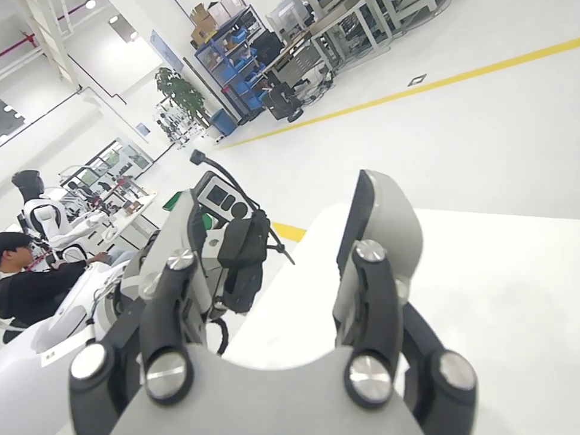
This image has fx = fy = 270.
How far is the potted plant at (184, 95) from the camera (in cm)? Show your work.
Actual size ≈ 127.7 cm
Edges: (157, 72), (208, 115)
Apparent size = √((208 - 157)² + (115 - 72)²) = 67 px
Depth = focal length · actual size / apparent size = 270 · 127.7 / 67 = 514.6 cm
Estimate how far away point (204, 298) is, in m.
0.089
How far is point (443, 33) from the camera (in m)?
2.567
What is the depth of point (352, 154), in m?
2.097
